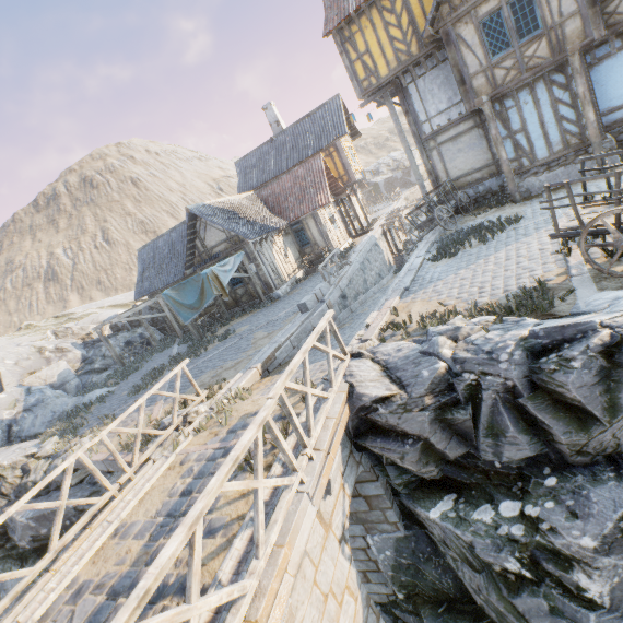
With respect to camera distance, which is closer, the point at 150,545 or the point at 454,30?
the point at 150,545

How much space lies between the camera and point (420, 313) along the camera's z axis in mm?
8415

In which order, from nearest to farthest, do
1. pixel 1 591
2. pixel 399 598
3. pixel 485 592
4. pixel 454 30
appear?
1. pixel 485 592
2. pixel 399 598
3. pixel 1 591
4. pixel 454 30

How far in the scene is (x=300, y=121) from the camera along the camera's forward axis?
27.0 m

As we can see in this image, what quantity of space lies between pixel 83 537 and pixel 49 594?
93 centimetres

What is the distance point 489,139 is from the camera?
15.5 metres

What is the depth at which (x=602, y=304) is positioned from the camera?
17.3 feet

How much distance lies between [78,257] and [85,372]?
218ft

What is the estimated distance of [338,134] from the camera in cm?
2447

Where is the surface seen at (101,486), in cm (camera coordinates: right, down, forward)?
(-635, 528, 1046)

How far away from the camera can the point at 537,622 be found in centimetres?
542

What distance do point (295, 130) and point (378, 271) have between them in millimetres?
13520

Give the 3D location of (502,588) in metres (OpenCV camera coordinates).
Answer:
(3.05, 4.44, 5.75)

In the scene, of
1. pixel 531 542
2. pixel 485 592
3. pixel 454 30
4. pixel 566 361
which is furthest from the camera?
pixel 454 30

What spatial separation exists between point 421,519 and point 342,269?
1181 centimetres

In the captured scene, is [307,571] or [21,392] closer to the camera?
[307,571]

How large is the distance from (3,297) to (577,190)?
322 feet

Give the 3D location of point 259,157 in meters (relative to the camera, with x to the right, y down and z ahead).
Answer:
(-4.28, -12.63, 28.41)

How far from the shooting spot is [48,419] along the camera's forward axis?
1562 cm

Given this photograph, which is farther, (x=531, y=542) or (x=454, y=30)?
(x=454, y=30)

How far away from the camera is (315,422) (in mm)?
5434

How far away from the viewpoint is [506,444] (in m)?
5.61

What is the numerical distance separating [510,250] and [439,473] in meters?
6.17
